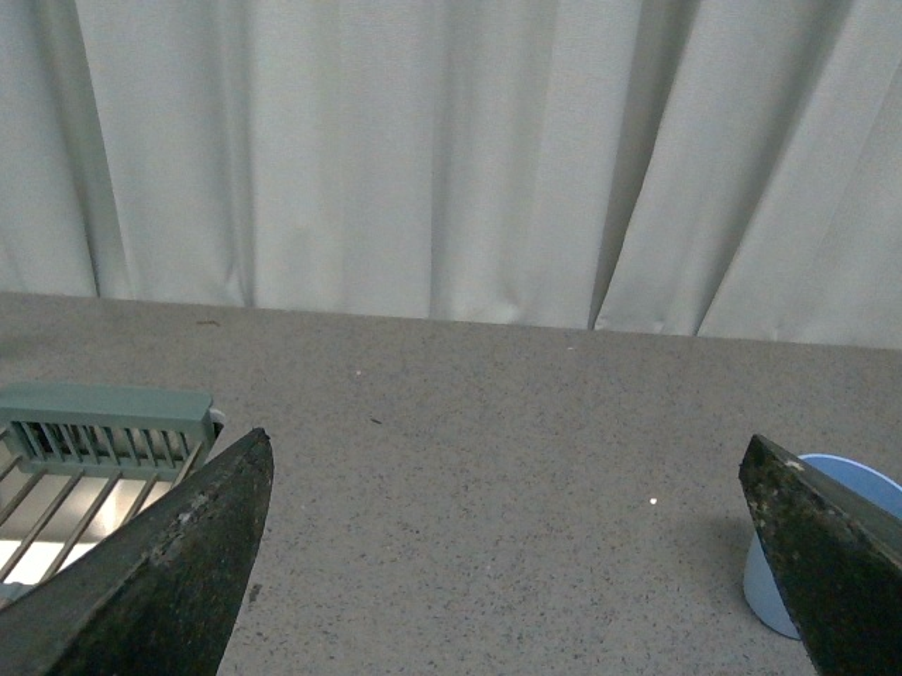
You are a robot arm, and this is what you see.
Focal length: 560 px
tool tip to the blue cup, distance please 0.356 m in a straight line.
